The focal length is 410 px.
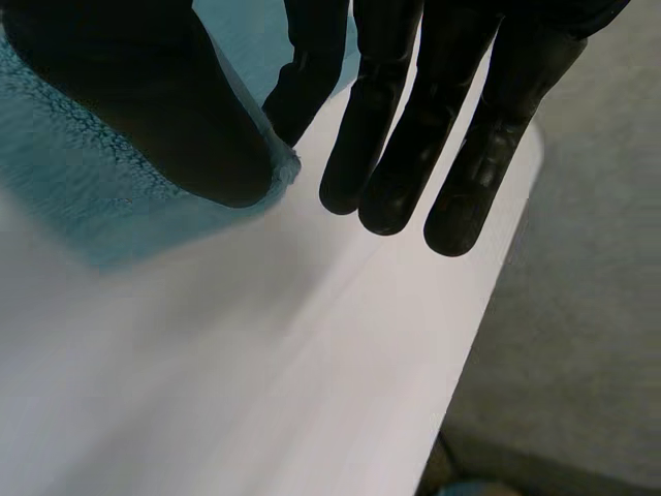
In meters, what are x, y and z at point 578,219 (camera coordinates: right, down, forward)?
(0.445, -0.044, 0.713)

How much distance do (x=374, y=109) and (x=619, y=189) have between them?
2.255 ft

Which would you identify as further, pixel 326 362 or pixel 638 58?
pixel 638 58

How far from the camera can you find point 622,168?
0.63 meters

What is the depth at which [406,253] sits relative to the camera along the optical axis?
0.34 metres

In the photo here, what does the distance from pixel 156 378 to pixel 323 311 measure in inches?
4.49

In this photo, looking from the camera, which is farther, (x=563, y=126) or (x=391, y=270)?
(x=563, y=126)

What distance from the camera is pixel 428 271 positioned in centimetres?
35.6

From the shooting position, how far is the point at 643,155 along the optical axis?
0.60m

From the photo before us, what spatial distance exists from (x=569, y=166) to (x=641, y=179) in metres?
0.10

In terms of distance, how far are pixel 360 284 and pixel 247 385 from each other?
0.367 ft

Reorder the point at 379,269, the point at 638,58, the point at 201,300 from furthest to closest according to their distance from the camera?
the point at 638,58 > the point at 379,269 > the point at 201,300

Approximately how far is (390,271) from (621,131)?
51.2 cm

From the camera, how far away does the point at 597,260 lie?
0.74m

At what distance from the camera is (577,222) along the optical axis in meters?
0.72

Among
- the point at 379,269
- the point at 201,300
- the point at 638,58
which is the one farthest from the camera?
the point at 638,58

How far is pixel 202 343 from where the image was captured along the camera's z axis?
0.22 metres

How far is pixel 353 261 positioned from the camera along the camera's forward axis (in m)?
0.30

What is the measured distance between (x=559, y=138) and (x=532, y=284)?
1.067 ft

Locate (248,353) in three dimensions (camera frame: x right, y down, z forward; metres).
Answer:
(-0.045, 0.063, 0.235)

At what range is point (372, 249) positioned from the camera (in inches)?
12.33

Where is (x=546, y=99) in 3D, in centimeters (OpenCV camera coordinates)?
(34.3, -22.6, 62.9)
